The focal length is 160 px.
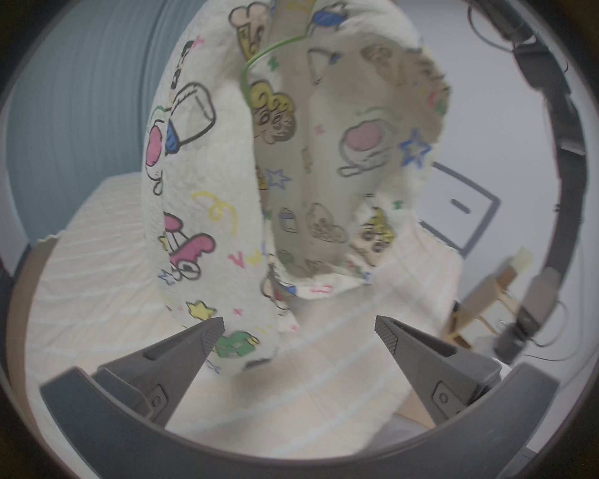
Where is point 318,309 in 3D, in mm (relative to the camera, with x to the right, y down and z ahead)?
(44, 159, 347)

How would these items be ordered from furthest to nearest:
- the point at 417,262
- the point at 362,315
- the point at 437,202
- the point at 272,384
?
the point at 437,202 → the point at 417,262 → the point at 362,315 → the point at 272,384

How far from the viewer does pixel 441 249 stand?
0.748 m

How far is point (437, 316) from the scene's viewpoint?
38.0 centimetres

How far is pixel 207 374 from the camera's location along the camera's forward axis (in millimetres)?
193

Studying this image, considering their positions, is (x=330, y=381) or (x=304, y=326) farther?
(x=304, y=326)

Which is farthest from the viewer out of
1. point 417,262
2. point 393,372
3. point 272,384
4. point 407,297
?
point 417,262

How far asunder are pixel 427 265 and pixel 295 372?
0.678 metres

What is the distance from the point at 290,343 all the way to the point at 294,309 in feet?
0.243

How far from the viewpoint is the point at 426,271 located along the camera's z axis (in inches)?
21.70

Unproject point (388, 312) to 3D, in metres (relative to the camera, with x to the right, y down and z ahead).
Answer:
(0.237, 0.192, 0.371)

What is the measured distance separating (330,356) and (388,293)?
26.6cm

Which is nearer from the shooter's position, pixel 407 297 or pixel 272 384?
pixel 272 384

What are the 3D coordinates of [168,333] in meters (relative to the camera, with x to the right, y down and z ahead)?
(-0.241, 0.174, 0.220)

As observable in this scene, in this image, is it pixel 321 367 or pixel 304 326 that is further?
pixel 304 326

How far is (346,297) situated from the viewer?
0.390 meters

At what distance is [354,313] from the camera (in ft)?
1.163

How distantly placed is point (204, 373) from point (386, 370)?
34.2 centimetres

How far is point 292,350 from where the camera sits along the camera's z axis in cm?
26.3

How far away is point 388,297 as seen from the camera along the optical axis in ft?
1.351

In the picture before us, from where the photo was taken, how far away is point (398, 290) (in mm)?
442

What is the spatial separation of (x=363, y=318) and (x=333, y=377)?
0.521 feet

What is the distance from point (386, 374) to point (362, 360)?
65 millimetres
